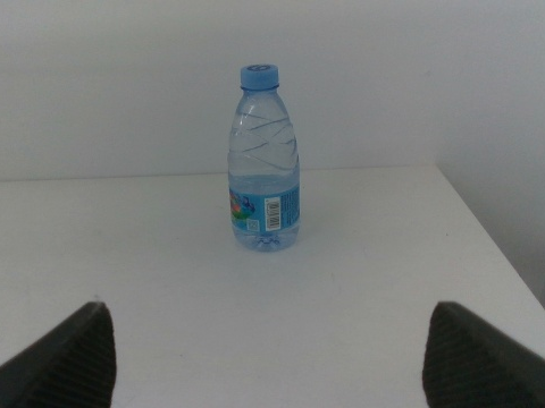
Can you tell if the spot at (333, 274) is more than 0.22 m away from the camera? Return a boolean. -> True
Camera distance of the spot at (318, 207), in metres? Roughly is fine. Tell me briefly. -> Maybe 0.56 m.
For the log: distance between the spot at (333, 274) and the spot at (419, 251), in metres? Roughly is fine. Tell me briefly. -> That's roughly 0.09 m.
Please give distance of the spot at (257, 107) from the spot at (192, 381). Answer in metres. Roughly is fine. Tell me briefly. -> 0.22 m or so.
